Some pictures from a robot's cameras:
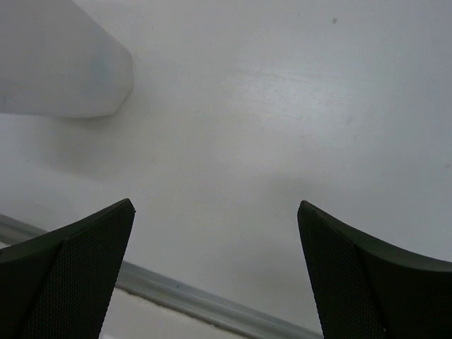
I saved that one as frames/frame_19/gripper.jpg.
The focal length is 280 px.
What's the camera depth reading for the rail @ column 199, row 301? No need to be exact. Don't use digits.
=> forty-nine centimetres
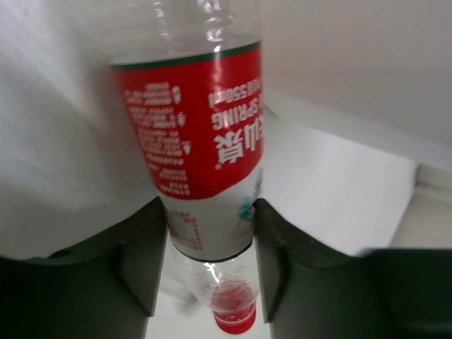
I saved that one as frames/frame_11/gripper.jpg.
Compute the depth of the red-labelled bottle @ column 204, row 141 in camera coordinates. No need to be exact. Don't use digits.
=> ten centimetres
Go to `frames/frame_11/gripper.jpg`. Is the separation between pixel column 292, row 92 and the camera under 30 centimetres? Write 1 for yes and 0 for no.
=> 1
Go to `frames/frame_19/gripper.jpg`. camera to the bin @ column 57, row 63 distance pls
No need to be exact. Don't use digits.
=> thirty-five centimetres
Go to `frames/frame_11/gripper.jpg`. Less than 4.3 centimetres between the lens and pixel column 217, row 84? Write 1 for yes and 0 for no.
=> 0
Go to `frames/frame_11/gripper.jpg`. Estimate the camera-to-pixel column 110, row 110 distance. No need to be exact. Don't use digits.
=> thirteen centimetres
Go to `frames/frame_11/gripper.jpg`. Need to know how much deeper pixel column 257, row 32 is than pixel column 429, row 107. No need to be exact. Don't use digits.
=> four centimetres
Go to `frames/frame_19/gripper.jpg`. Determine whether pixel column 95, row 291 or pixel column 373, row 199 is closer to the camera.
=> pixel column 95, row 291
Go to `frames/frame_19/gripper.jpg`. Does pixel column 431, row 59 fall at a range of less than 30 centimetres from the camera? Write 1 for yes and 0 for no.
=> 0
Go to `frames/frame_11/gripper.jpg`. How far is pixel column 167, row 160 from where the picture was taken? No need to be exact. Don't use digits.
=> eleven centimetres
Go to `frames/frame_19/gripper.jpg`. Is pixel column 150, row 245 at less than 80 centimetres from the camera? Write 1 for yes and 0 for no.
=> 1
